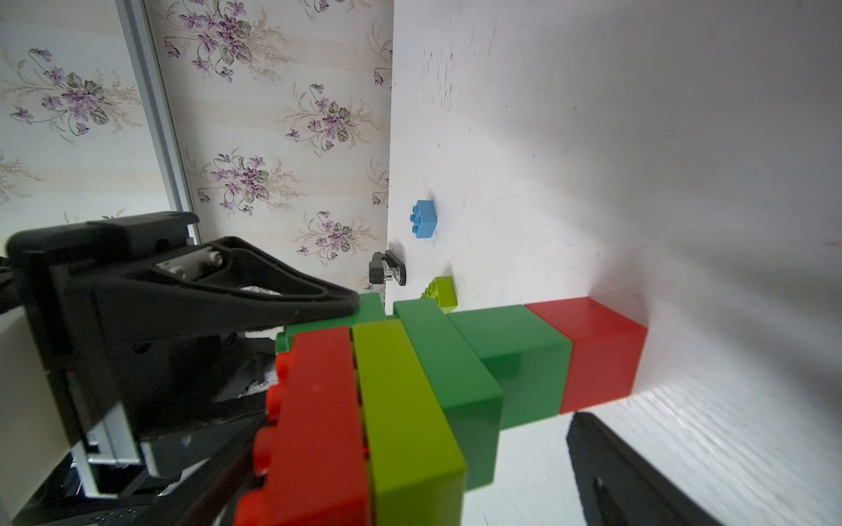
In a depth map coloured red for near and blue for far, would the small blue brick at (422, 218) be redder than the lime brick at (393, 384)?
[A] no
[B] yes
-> A
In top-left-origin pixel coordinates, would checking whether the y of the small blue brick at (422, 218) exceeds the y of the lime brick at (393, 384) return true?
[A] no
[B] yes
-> A
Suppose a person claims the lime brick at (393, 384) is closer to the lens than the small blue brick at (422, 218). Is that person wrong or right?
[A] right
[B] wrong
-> A
